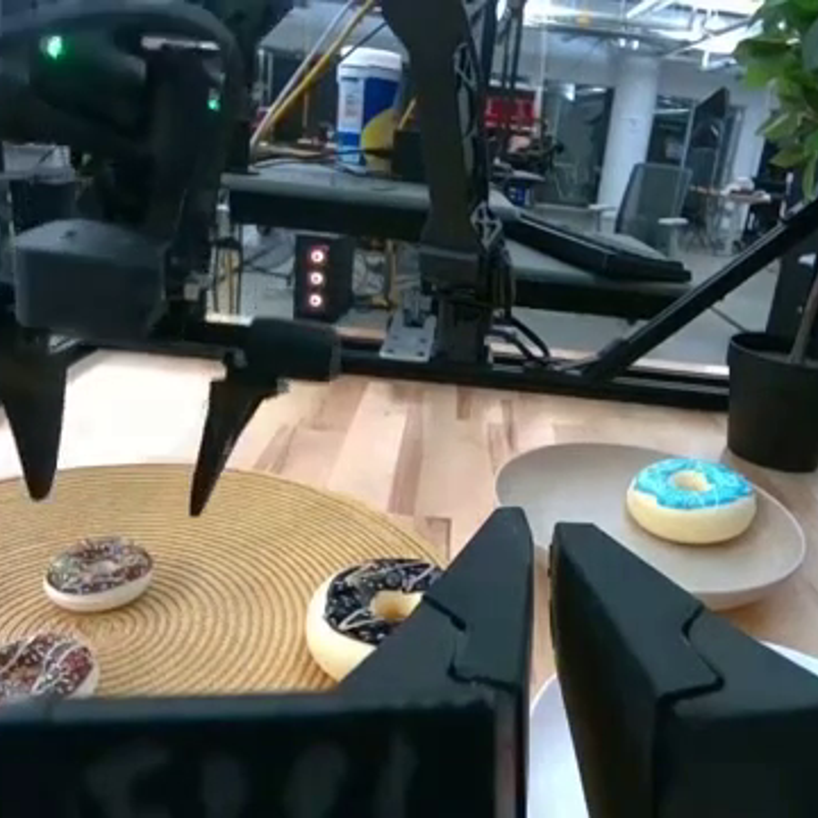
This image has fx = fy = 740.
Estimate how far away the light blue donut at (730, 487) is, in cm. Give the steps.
Actual size ≈ 7.9 cm
Edges: (635, 485), (750, 485)
Size in pixels = 750 - 635 = 115 px
Depth = focal length · actual size / size in pixels = 740 · 7.9 / 115 = 50.8 cm
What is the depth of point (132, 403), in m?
0.702
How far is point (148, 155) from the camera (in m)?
0.311
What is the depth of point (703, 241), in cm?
437.4
